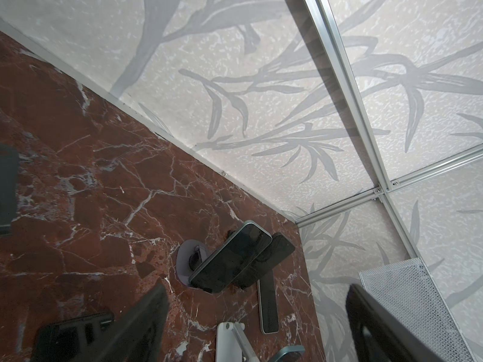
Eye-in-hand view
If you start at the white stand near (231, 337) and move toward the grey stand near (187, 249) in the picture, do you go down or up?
Up
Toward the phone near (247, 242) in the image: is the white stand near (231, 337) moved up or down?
Up
